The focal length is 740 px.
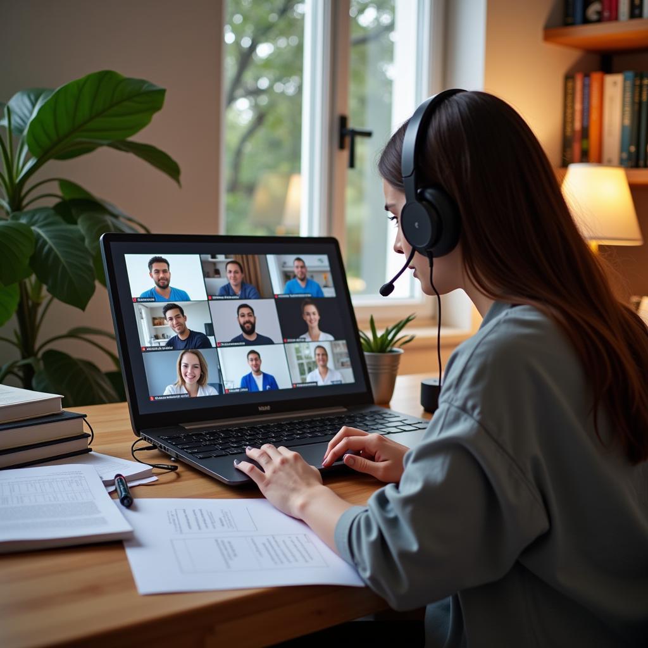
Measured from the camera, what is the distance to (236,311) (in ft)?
3.84

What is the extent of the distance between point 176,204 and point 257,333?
96cm

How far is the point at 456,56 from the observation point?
2.74m

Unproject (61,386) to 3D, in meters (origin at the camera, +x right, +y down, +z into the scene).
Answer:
(-0.54, 0.13, 1.51)

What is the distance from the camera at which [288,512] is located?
0.79m

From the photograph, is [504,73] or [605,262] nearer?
[605,262]

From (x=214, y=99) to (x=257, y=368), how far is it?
1.17m

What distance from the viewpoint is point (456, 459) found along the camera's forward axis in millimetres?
632

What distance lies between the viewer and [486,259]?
76cm

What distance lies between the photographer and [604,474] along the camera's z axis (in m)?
0.68

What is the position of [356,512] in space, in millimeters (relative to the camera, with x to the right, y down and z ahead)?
(31, 180, 706)

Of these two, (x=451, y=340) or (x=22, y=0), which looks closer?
(x=22, y=0)

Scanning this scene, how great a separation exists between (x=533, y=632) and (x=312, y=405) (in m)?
0.58

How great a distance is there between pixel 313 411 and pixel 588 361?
0.58 meters

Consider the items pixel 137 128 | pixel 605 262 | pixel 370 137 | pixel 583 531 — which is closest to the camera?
pixel 583 531

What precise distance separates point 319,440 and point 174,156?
1231mm

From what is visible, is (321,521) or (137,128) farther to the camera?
(137,128)

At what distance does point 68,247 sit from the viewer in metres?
1.43

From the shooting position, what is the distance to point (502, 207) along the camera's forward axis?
0.76 meters

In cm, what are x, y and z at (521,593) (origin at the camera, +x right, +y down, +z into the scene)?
(18, 25, 69)

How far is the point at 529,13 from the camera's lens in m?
2.74

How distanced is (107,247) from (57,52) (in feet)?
3.17

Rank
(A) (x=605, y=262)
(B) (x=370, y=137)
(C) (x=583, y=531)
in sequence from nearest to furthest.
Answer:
1. (C) (x=583, y=531)
2. (A) (x=605, y=262)
3. (B) (x=370, y=137)
